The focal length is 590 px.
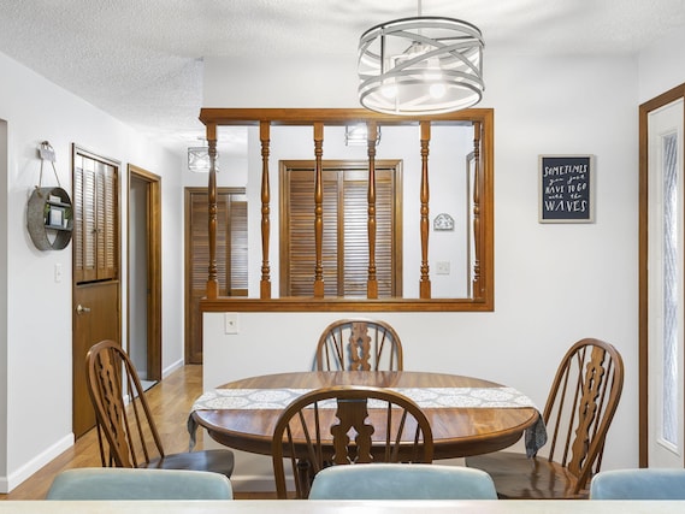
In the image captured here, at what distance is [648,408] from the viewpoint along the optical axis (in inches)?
123

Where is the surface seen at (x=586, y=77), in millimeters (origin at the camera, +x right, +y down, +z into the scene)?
(1327, -974, 3200)

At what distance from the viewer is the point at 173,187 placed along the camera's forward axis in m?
6.24

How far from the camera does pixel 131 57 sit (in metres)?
3.26

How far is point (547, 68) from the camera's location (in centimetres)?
320

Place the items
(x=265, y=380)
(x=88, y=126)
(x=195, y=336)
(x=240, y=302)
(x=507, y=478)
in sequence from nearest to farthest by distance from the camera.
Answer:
(x=507, y=478), (x=265, y=380), (x=240, y=302), (x=88, y=126), (x=195, y=336)

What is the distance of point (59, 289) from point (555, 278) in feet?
9.99

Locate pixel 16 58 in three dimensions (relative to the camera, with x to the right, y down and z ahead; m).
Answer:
(-1.79, -1.09, 3.25)

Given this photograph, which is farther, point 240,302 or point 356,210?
point 356,210

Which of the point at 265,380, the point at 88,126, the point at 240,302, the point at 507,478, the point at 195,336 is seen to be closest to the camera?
the point at 507,478

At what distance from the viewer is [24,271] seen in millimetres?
3359

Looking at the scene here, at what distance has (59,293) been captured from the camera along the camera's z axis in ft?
12.5

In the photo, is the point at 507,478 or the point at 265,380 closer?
the point at 507,478

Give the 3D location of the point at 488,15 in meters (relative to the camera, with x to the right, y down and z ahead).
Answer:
(0.66, -1.09, 2.65)

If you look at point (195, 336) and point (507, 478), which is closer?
point (507, 478)

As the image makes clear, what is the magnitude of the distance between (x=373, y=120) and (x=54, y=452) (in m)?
2.82

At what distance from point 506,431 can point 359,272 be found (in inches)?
115

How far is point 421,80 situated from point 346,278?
9.71 feet

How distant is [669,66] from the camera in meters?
2.90

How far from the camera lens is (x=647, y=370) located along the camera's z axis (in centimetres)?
314

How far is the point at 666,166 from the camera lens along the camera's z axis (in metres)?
3.05

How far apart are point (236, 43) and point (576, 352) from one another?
2191 millimetres

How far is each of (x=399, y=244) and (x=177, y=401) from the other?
2307mm
